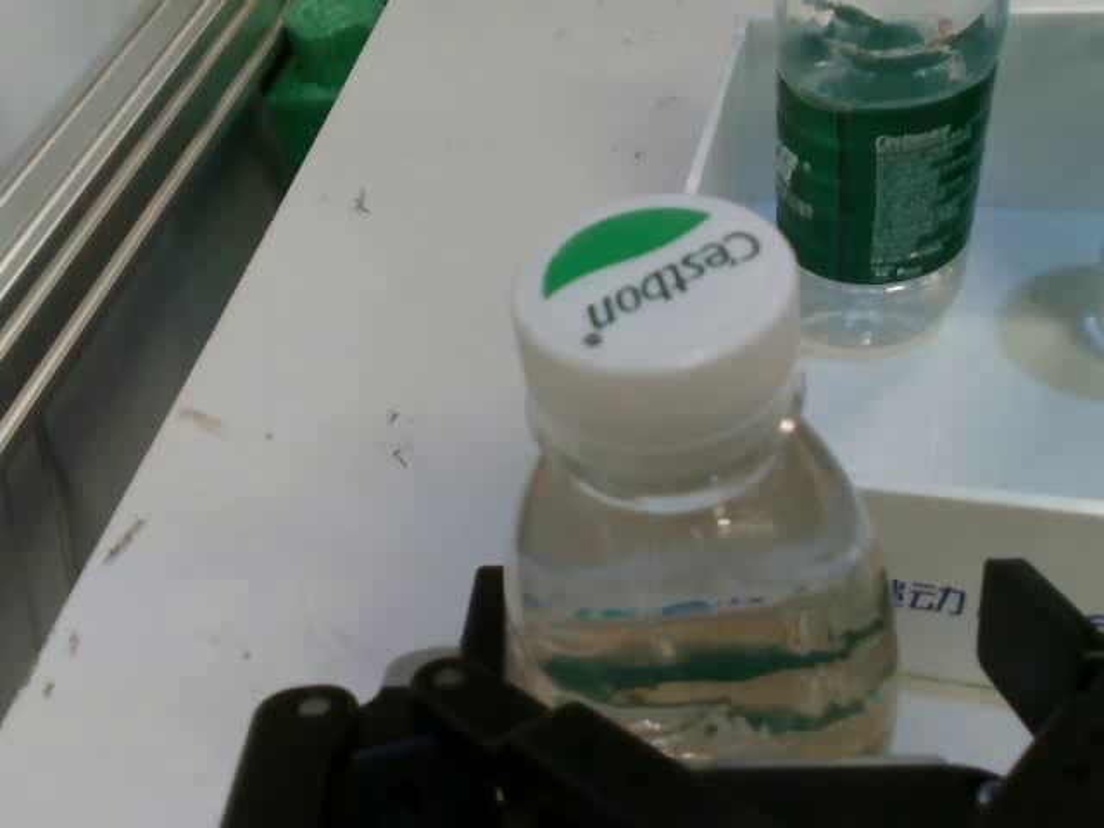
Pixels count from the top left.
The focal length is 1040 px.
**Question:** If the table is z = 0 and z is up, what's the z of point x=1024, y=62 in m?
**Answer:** roughly 0.055 m

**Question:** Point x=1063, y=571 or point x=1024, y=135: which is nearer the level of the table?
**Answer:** point x=1024, y=135

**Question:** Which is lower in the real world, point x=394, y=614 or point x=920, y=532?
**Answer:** point x=394, y=614

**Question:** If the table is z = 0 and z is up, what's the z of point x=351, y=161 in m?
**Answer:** roughly 0.000 m

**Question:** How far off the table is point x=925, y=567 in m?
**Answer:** roughly 0.046 m

